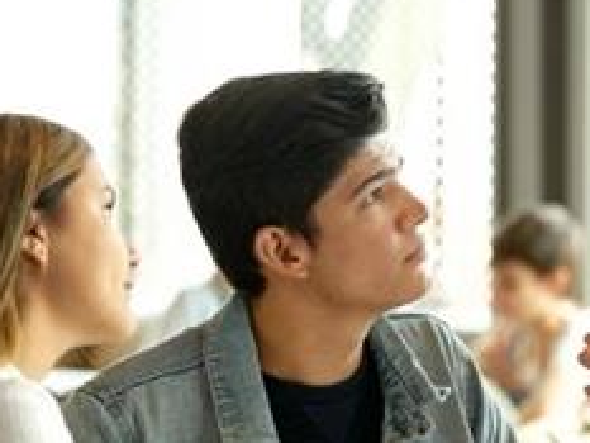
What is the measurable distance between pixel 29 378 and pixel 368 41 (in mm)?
4814

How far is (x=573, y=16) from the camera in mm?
7771

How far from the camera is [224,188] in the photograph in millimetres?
2797

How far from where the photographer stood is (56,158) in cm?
232

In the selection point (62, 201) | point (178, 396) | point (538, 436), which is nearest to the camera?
point (62, 201)

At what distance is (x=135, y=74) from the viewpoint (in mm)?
6782

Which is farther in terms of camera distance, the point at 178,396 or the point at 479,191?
the point at 479,191

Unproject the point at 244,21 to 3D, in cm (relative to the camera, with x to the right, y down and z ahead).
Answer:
(-13, -51, 692)

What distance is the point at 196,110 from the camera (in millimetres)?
2783

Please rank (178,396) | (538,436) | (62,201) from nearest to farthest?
(62,201)
(178,396)
(538,436)

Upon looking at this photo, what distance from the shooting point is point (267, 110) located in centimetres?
276

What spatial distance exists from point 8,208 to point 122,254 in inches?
6.4

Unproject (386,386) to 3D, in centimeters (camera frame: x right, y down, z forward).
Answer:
(10, 17, 283)

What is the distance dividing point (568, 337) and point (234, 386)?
4.52 meters

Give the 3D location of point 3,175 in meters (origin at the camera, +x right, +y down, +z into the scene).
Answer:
(-0.24, -0.04, 2.27)

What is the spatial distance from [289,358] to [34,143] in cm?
58

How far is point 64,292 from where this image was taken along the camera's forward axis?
7.65 feet

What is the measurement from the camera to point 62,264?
7.64ft

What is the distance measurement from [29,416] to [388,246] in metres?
0.69

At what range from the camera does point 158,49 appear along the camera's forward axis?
682 cm

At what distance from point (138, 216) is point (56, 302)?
4.46 m

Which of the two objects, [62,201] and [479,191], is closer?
[62,201]
